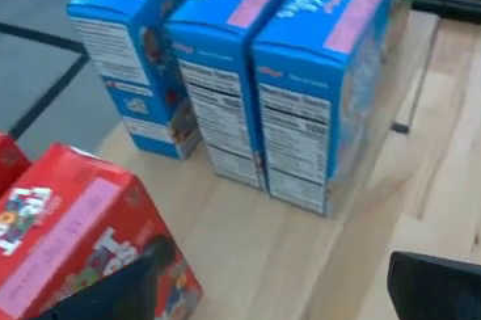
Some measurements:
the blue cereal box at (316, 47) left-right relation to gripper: Right.
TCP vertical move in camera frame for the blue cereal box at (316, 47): Up.
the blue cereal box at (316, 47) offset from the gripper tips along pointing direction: 3.8 inches.
